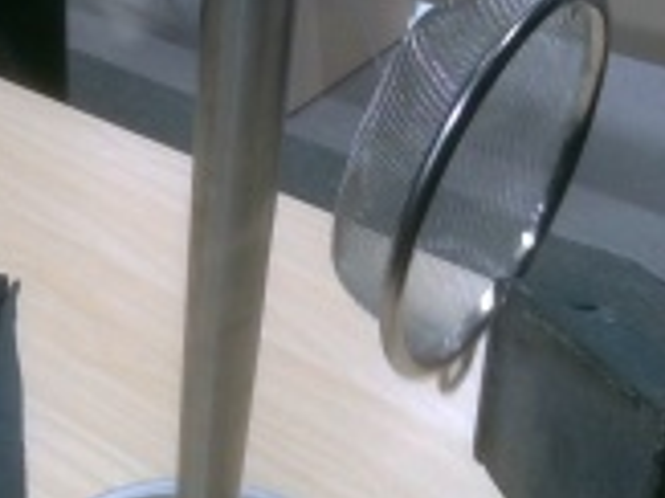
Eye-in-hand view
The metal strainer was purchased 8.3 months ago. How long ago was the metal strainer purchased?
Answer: 8.3 months ago
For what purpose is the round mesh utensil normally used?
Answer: Straining or sifting food
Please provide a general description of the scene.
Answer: A metal strainer with a rounded mesh bowl is held up beside a dark gripper finger, above a light wood-patterned surface. A greyish, upright pole-like object stands to its left, with the rim of what may be a clear container at its base. The background contains grey and brownish surfaces, and the image is somewhat blurry.
If I drew a straight line from pixel (173, 42) to the pole @ (238, 157), how long would it be? No need to be exact. Don't use digits.
Answer: Two hundred five centimetres
Taking depth into account, what's the distance between pixel (173, 22) and pixel (609, 251)? No need to be exact. Don't use digits.
Answer: One hundred seventeen centimetres
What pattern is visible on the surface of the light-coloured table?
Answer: Wood grain
